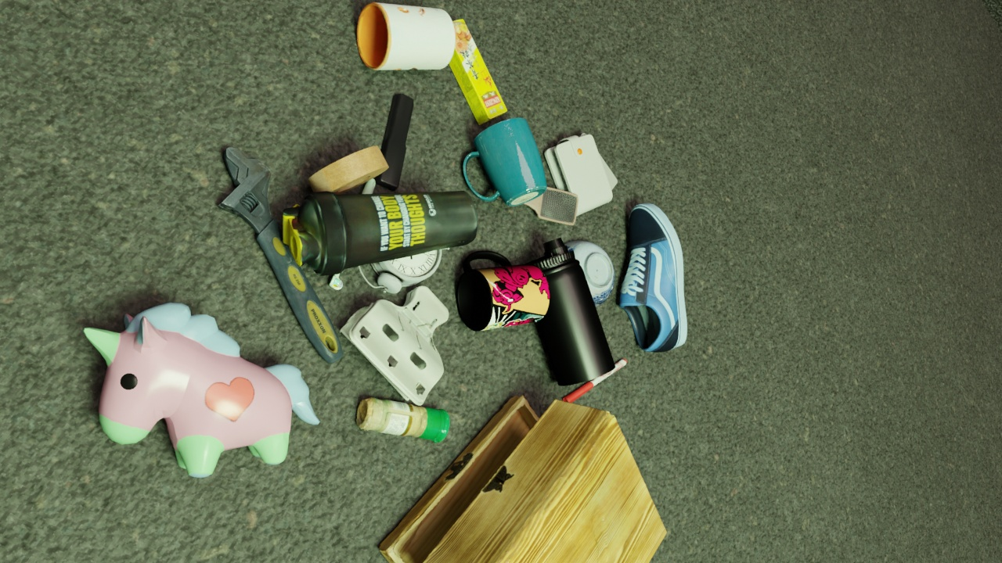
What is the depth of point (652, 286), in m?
1.095
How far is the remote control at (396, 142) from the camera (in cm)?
95.5
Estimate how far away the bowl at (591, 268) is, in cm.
109.2
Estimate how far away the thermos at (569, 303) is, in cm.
102.3
